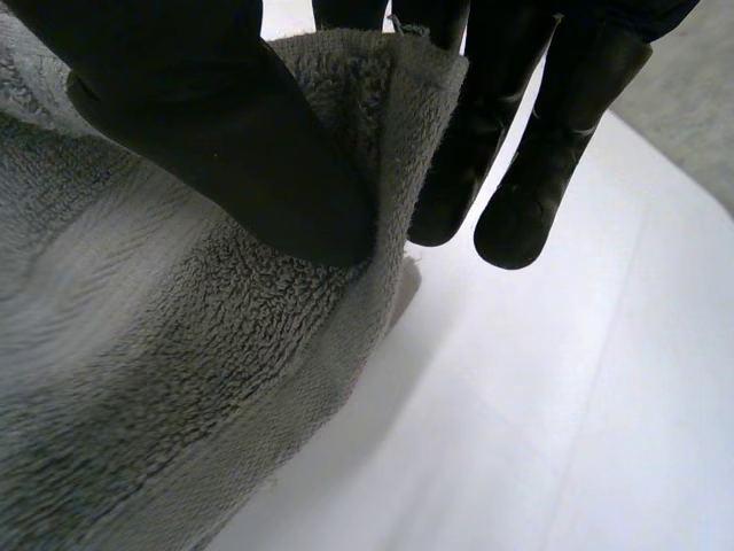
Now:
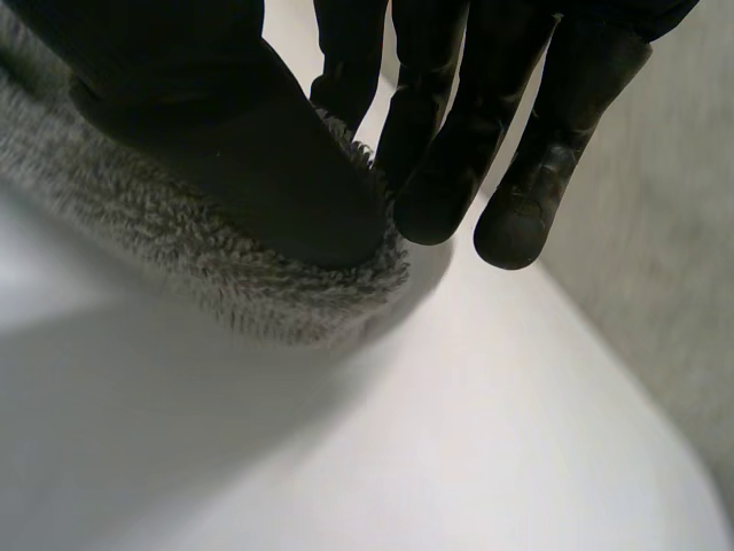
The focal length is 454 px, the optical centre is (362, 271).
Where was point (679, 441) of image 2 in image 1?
[702, 198]
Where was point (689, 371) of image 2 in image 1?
[713, 129]
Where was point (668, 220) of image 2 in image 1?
out of view
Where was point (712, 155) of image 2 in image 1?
out of view
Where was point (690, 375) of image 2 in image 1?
[714, 133]
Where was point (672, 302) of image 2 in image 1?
[689, 62]
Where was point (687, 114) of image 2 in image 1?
out of view
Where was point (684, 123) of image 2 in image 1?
out of view
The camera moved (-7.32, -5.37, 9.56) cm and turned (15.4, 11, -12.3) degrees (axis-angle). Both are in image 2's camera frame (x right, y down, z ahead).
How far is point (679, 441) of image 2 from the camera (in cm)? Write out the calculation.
In image 1: (702, 198)
Lens distortion: small
Without the rotation = (702, 198) rotated by (-15.4, -11, 12.3) degrees = (580, 380)
Parallax in x = 580 - 679 = -99 px
Pixels from centre = 580 - 362 = 218 px
Depth = (focal length · move right - pixels from centre · move ahead) / parallax = (454 · (-7.32) - 218 · 9.56) / (-99) = (-3323.28 - 2084.08) / (-99) = -5407.36 / (-99) = 54.6 cm
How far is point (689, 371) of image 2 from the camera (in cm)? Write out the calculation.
In image 1: (713, 129)
Lens distortion: small
Without the rotation = (713, 129) rotated by (-15.4, -11, 12.3) degrees = (591, 321)
Parallax in x = 591 - 689 = -98 px
Pixels from centre = 591 - 362 = 229 px
Depth = (focal length · move right - pixels from centre · move ahead) / parallax = (454 · (-7.32) - 229 · 9.56) / (-98) = (-3323.28 - 2189.24) / (-98) = -5512.52 / (-98) = 56.3 cm
